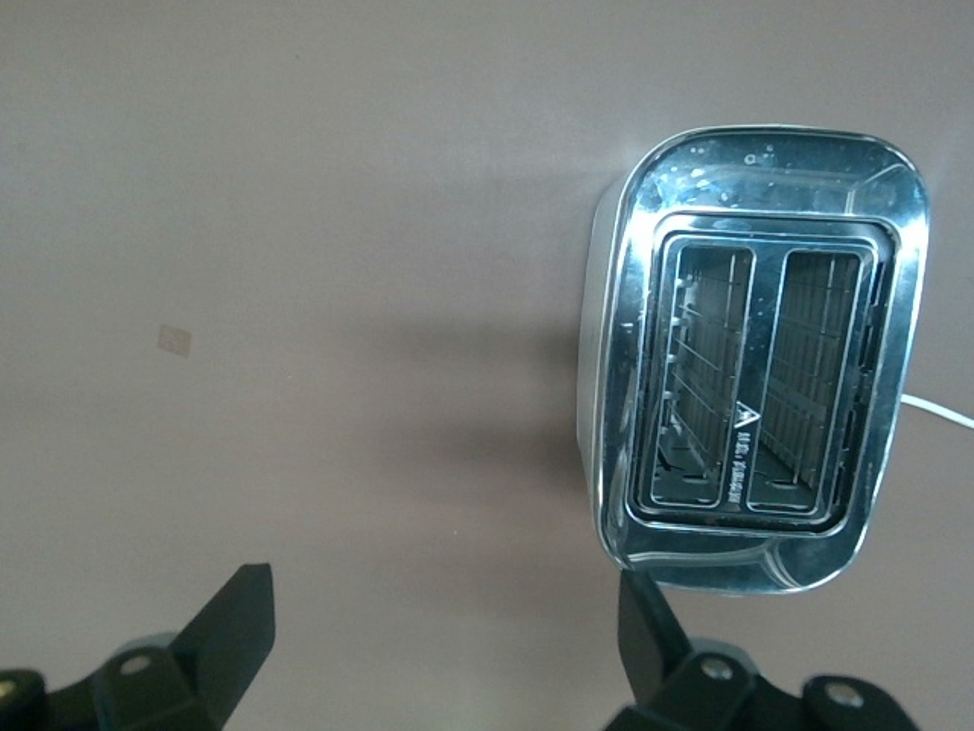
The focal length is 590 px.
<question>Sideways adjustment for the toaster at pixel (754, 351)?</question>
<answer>14.7 cm right, more or less.</answer>
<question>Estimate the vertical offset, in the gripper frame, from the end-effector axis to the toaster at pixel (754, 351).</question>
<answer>It's 5.2 cm up.</answer>
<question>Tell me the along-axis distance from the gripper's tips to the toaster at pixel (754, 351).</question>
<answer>14.3 cm or so.</answer>
